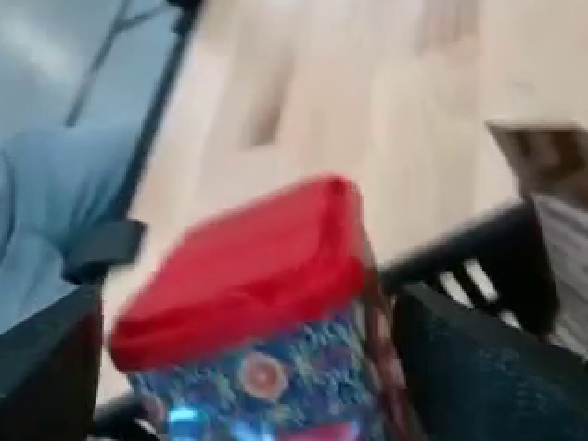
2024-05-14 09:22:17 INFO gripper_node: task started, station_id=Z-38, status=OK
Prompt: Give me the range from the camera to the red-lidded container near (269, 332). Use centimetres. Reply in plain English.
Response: Estimated at 9.6 centimetres.

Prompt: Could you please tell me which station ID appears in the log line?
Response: The station ID in the log line is Z-38.

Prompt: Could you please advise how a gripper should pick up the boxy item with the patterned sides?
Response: Grip opposite sides gently and evenly.

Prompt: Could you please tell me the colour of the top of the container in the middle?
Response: The top of the container is red.

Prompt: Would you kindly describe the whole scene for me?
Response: A blurry close-up shows a boxy container with a red top and a blue floral pattern on its sides, between dark shapes at the lower edges of the photo. Behind it is a pale, wood-like surface, with black items and part of a brown and white object on the right. Something light blue, possibly fabric, is on the left.

